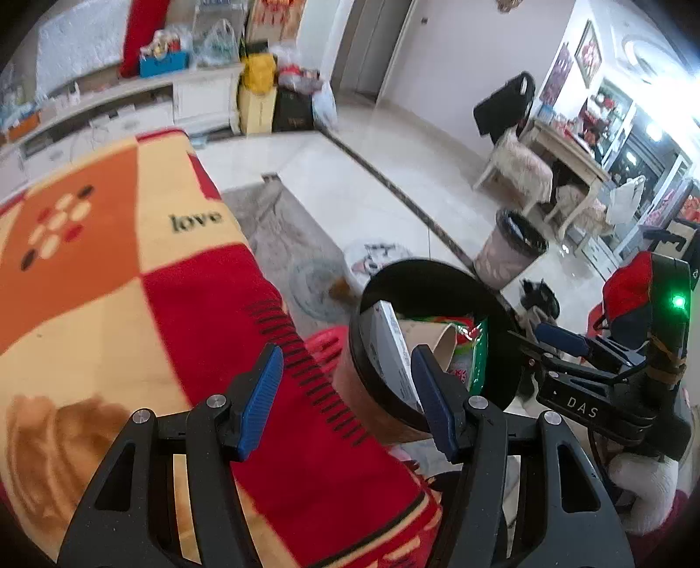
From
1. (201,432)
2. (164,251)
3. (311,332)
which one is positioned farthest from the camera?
(311,332)

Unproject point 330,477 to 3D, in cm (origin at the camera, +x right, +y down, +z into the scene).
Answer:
(-1.0, 11.6, 13.4)

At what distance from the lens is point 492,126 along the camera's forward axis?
4.612ft

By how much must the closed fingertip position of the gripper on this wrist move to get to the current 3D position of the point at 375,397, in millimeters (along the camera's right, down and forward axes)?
(24, 60, 84)

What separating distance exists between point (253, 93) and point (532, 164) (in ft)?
5.921

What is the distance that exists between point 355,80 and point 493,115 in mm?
2565

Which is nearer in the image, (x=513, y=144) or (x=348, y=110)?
(x=513, y=144)

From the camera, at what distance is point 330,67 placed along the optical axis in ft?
5.573

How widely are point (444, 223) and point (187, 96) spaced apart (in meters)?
1.609

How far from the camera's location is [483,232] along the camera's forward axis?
139.7cm

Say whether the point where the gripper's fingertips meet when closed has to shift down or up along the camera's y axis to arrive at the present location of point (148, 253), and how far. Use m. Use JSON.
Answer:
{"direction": "up", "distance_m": 0.064}

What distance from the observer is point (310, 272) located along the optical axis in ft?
2.865

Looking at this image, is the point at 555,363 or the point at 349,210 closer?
the point at 555,363

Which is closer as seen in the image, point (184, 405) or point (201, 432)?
point (201, 432)

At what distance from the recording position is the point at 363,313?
280 millimetres

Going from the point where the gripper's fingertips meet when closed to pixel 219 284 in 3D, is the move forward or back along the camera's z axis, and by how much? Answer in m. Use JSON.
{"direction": "forward", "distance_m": 0.070}

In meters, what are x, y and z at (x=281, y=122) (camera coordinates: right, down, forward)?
(-0.432, -1.079, 1.508)

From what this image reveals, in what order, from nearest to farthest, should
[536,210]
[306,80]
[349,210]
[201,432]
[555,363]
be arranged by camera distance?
[201,432], [555,363], [349,210], [306,80], [536,210]

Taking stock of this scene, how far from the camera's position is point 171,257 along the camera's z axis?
0.663 ft

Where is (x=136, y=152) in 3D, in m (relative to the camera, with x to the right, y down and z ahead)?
(-0.341, -0.217, 0.298)

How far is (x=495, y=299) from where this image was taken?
30.4 centimetres

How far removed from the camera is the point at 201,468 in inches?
1.90

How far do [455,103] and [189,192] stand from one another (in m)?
2.759

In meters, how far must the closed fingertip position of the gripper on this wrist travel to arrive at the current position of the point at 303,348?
0.072

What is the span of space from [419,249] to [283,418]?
1.043 metres

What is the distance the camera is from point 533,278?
1303 millimetres

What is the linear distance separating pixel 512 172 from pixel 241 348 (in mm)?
1945
